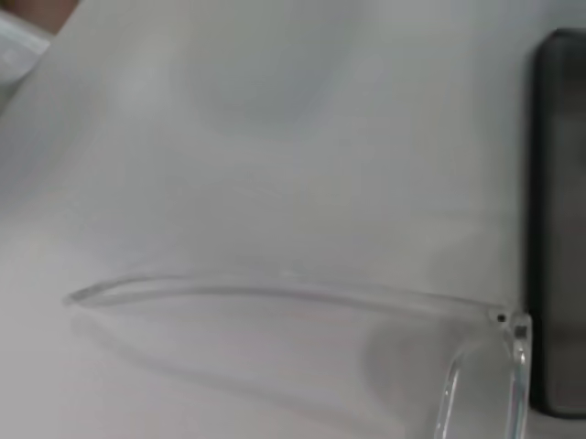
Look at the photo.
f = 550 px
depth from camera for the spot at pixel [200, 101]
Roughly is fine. around 23 cm
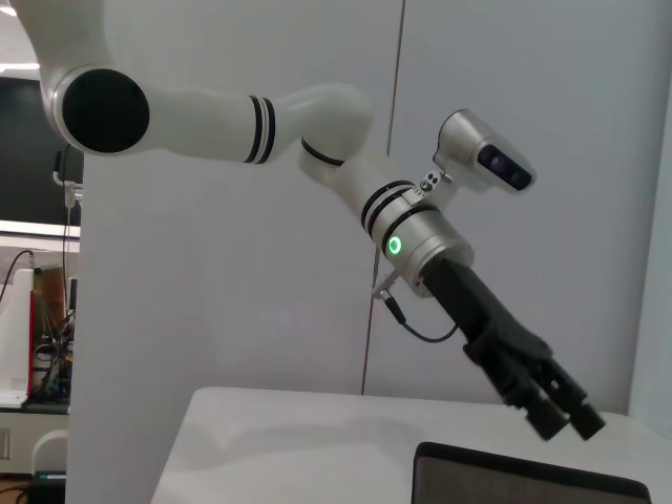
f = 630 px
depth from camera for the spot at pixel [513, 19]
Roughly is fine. around 83 cm
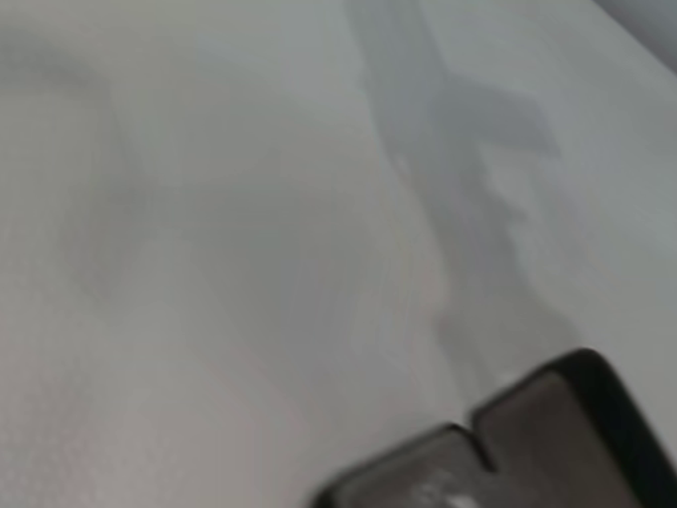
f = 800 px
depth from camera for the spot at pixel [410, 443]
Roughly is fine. around 28 cm
